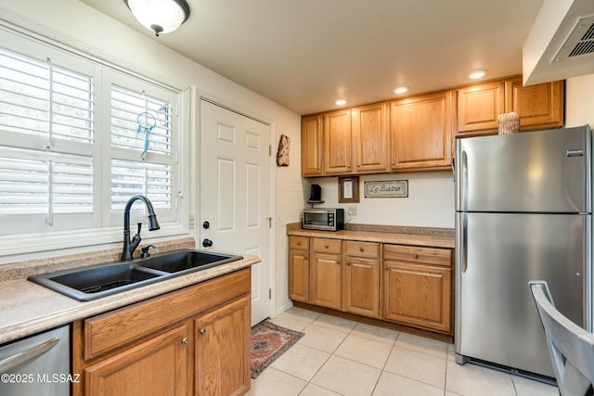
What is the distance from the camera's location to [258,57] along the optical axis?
6.77ft

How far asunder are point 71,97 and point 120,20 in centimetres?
58

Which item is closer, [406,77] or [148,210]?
[148,210]

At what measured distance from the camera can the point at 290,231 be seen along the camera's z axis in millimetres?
3211

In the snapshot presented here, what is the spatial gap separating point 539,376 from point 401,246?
1.26 m

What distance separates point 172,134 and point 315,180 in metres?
2.04

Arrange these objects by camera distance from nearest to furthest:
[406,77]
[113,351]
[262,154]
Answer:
[113,351] < [406,77] < [262,154]

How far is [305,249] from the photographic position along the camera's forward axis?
10.1ft

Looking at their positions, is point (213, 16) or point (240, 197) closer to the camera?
point (213, 16)

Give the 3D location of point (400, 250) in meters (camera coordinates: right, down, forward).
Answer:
(0.96, 0.49, 2.55)

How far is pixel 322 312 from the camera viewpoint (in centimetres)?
306

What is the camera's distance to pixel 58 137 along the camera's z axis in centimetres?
142

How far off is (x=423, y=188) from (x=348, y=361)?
73.9 inches

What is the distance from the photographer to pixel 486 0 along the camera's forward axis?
4.77ft

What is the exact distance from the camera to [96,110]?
1563 millimetres

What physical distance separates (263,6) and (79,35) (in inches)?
39.7

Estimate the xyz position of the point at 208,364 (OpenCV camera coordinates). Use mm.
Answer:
(-458, 858, 1415)

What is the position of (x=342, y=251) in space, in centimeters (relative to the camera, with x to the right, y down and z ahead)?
(48, 56, 285)

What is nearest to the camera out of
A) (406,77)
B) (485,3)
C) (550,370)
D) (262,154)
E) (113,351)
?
(113,351)

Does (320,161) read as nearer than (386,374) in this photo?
No

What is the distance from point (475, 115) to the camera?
2.46 meters

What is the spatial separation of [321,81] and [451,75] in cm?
110

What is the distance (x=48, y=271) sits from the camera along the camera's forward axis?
133 centimetres
